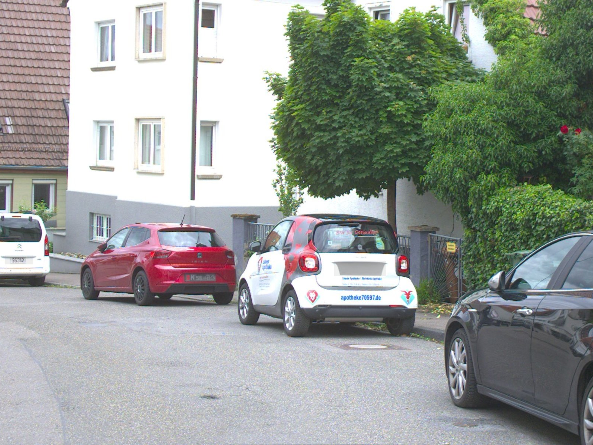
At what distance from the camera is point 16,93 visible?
139 feet

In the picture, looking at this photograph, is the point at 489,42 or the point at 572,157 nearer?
the point at 572,157

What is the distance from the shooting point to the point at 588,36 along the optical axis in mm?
17701

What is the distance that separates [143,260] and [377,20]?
576cm

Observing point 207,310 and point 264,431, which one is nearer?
point 264,431

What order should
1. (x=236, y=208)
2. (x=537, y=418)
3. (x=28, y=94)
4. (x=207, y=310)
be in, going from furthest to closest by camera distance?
(x=28, y=94), (x=236, y=208), (x=207, y=310), (x=537, y=418)

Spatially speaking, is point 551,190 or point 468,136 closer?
point 551,190

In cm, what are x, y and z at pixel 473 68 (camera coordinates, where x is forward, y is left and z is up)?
(2207, -308, 267)

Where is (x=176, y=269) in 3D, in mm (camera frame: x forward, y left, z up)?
(21467, 2022, -784)

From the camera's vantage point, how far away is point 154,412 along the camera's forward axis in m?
9.57

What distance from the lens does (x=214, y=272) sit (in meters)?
21.7

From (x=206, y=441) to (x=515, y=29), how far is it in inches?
581

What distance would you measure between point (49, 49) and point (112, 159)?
863cm

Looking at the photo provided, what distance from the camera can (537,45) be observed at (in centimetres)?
2155

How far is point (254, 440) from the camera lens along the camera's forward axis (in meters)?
8.41

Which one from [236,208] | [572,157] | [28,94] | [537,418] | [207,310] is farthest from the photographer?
[28,94]

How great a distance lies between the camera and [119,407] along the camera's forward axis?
9.80 meters

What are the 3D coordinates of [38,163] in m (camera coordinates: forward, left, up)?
(41.31, 8.35, 1.89)

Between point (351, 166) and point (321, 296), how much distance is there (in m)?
6.15

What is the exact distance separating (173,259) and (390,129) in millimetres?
4271

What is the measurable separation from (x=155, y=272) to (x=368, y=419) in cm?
1289

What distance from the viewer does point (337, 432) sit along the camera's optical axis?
343 inches

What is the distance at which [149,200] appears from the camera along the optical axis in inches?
1297
